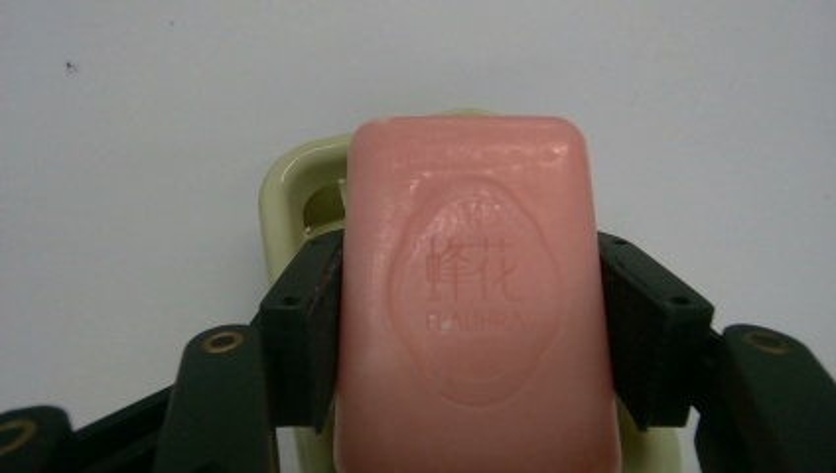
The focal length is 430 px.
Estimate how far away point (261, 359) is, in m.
0.062
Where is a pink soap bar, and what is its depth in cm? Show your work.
Location: (474, 385)
Edge pixels: (344, 294), (600, 294)
Size in the image = 600 − 344 = 256 px
True size ≈ 4.9 cm
Distance = focal length × true size ÷ size in the image = 430 × 4.9 ÷ 256 = 8.2 cm
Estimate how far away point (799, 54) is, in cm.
19.5
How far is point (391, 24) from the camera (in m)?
0.201
